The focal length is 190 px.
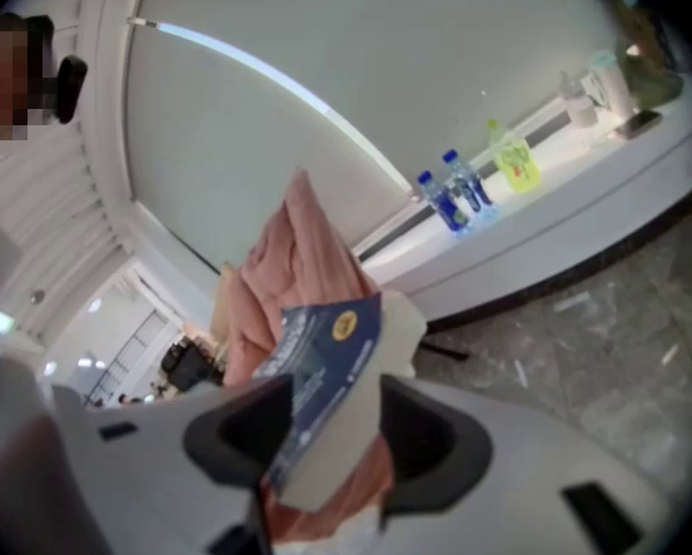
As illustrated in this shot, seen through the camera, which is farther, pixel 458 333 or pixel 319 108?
pixel 458 333

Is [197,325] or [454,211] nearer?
[454,211]

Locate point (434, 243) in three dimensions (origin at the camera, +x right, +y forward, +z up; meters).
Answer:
(0.296, 0.600, 0.113)

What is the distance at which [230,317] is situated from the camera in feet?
2.199

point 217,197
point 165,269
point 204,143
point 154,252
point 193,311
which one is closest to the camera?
point 204,143

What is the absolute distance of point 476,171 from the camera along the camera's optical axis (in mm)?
410

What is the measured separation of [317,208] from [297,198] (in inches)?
2.83

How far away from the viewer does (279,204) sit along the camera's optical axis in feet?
2.853

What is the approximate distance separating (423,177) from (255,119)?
703 mm

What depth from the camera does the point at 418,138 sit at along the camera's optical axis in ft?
1.642

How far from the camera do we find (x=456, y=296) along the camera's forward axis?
63.4 centimetres

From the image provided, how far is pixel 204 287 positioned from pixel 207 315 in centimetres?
60.9

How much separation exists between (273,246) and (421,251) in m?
0.492

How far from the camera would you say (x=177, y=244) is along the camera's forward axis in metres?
1.448

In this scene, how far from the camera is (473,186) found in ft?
1.374

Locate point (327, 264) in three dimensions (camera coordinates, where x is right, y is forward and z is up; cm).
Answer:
(-3.1, 30.9, 2.1)

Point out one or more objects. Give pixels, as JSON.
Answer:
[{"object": "book", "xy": [327, 358]}]

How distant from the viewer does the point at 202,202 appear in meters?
1.017
